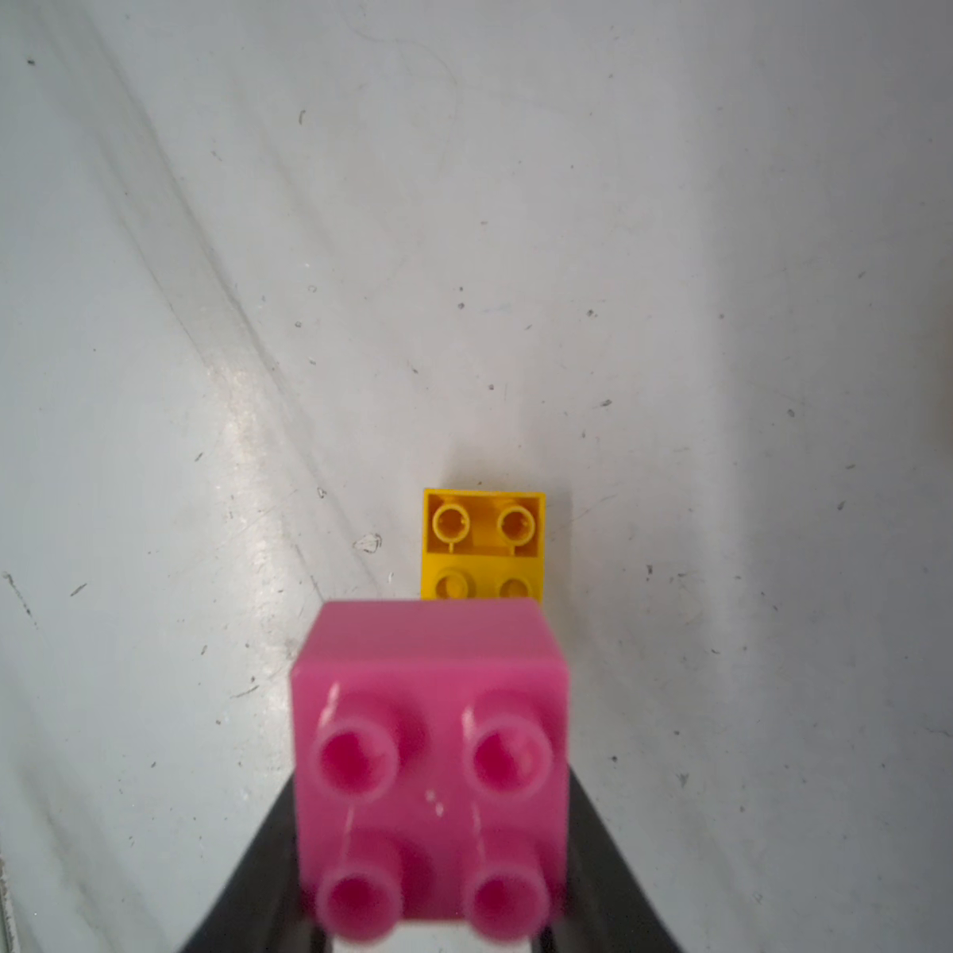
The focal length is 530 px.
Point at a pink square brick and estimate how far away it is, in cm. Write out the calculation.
Pixel: (430, 689)
Edges: (295, 771), (567, 769)
Apparent size = √((567 - 295)² + (771 - 769)²) = 272 px
True size ≈ 3.2 cm
Depth = focal length × true size / apparent size = 530 × 3.2 / 272 = 6.2 cm
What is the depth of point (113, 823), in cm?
17.0
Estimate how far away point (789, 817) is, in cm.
15.3
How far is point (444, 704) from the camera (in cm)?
6.3
